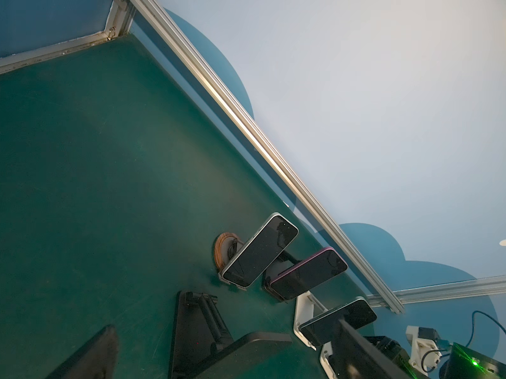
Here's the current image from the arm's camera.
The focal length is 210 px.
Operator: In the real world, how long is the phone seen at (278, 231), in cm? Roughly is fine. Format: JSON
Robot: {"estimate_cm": 14}
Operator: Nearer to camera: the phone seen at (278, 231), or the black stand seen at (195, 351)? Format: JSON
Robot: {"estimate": "black stand"}
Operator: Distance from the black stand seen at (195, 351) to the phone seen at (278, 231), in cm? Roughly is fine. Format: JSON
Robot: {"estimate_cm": 20}
